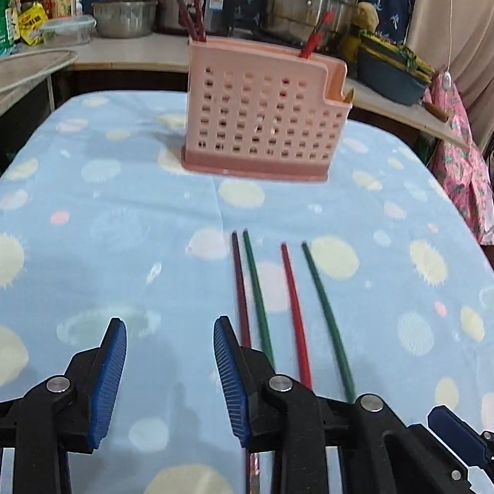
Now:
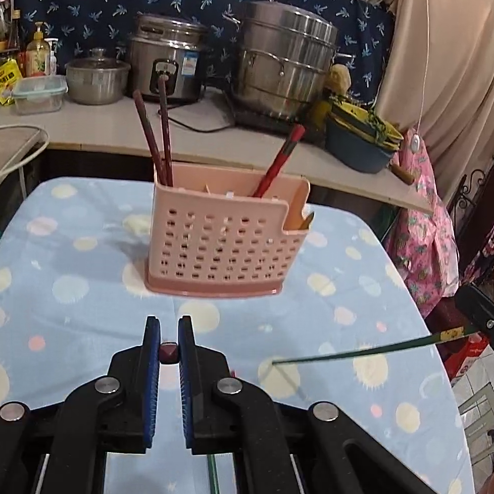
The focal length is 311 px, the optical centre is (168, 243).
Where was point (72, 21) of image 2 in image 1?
out of view
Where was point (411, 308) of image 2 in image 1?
[459, 220]
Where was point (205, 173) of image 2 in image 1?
[240, 48]
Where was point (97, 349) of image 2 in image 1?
[128, 219]
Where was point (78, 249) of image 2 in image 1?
[110, 139]
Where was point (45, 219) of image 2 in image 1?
[75, 120]
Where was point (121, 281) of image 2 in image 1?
[156, 162]
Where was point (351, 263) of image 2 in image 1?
[394, 170]
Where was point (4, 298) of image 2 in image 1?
[28, 183]
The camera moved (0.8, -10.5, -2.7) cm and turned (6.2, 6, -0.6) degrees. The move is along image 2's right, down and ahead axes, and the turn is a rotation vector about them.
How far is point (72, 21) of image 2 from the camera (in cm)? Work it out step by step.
Match in image 1: out of view, so can't triangulate
Depth: about 90.5 cm
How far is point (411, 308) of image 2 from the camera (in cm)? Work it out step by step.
Match in image 1: (459, 220)
Lens distortion: too large to triangulate
Depth: about 40.3 cm
